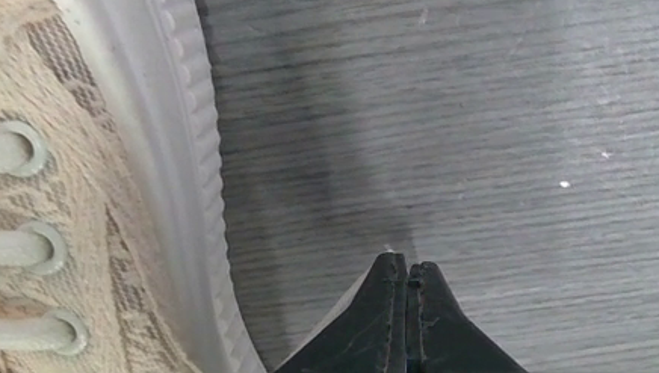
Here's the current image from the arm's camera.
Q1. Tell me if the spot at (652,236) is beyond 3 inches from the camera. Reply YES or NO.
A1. YES.

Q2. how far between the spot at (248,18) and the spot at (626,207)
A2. 3.9 inches.

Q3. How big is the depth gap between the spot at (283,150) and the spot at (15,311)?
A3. 1.7 inches.

